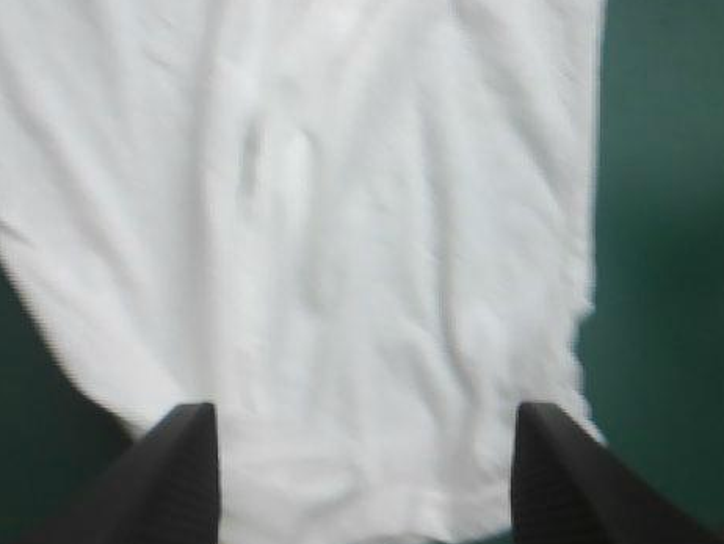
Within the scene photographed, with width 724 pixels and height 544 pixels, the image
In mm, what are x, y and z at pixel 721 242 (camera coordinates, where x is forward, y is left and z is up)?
(378, -175, 15)

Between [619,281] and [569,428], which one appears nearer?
[569,428]

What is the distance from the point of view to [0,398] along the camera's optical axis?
0.293 meters

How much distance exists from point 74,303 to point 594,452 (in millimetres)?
240

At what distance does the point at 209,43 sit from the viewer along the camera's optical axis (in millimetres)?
314

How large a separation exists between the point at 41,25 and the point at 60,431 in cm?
15.8

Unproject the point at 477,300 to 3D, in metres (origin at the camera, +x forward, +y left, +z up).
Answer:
(0.339, -0.050, -0.012)

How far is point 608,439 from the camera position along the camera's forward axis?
1.147 ft

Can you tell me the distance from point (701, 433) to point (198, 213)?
0.247 meters

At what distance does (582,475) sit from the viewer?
9.3 cm

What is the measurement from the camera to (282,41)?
1.059ft

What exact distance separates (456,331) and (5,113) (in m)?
0.201

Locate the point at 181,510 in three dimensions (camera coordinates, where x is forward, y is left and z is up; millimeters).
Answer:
(98, 23, -30)

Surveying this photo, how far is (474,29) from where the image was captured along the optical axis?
360 mm

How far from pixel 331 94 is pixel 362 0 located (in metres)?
0.046

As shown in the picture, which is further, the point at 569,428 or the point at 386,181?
the point at 386,181

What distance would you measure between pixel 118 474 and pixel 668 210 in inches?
13.17

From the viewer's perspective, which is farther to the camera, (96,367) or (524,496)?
(96,367)

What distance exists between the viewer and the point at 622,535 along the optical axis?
0.264 ft

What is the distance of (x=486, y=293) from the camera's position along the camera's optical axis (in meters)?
0.341

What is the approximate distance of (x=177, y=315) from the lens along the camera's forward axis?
303 mm
